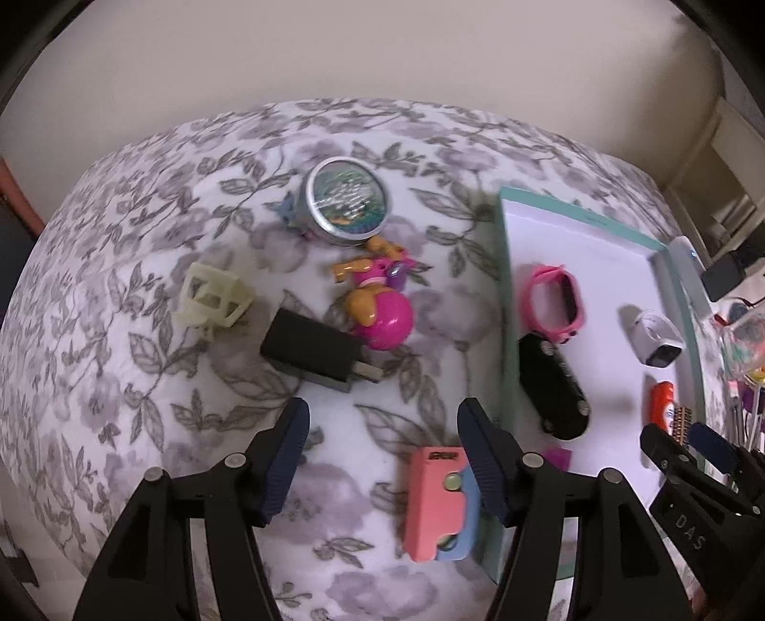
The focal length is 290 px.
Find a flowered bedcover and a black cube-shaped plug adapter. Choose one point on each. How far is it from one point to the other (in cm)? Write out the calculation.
Flowered bedcover: at (166, 206), depth ≈ 25.7 cm
Black cube-shaped plug adapter: at (304, 347), depth ≈ 15.1 cm
Difference in the image plane ≈ 26.5 cm
Depth difference = 25.7 - 15.1 = 10.6 cm
Straight-line distance = √(difference in the image plane² + depth difference²) = √(26.5² + 10.6²) = 28.5 cm
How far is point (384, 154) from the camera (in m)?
0.271
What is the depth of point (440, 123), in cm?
30.9
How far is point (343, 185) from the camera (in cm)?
19.4
